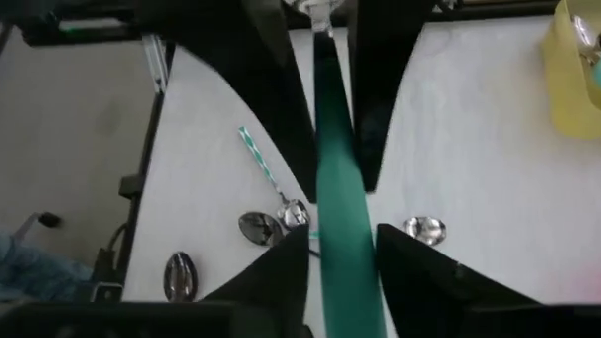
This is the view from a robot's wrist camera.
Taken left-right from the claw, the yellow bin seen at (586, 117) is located 31.0 centimeters to the right.
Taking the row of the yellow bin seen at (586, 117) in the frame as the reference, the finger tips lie below it.
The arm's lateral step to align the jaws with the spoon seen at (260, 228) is 7.3 centimeters to the left.
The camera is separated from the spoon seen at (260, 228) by 39.4 centimeters.
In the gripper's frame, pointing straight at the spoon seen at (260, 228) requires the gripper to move down.
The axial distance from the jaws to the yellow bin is 27.8 centimeters.
